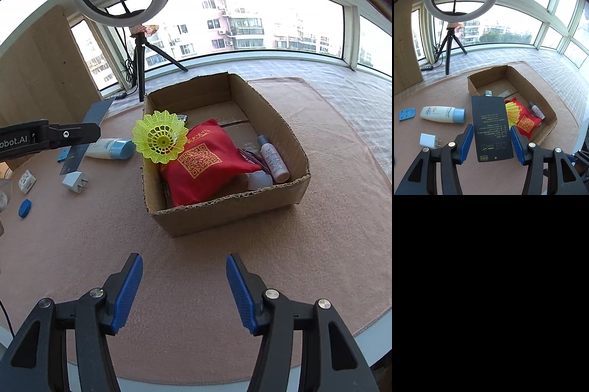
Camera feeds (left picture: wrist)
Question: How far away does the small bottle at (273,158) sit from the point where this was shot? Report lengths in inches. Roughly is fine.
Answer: roughly 8 inches

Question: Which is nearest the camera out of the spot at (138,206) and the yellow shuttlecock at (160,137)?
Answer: the yellow shuttlecock at (160,137)

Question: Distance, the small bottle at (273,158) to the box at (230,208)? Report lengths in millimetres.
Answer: roughly 96 millimetres

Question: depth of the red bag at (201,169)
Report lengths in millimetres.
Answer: roughly 186 millimetres

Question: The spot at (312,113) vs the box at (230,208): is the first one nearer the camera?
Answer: no

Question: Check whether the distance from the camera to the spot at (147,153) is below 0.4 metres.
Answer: yes

